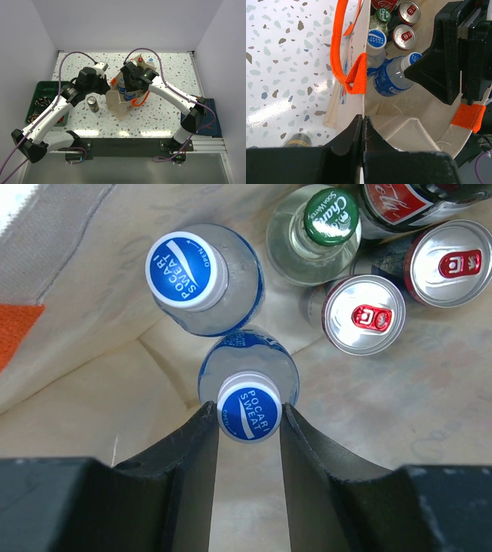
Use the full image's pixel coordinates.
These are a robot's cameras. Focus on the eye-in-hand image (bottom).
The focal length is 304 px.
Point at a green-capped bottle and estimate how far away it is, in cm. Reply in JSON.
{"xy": [329, 216], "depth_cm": 14.8}
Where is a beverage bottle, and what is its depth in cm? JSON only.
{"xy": [248, 364], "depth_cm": 16.8}
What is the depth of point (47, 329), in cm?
14.2
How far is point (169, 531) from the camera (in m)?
0.065
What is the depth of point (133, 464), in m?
0.073
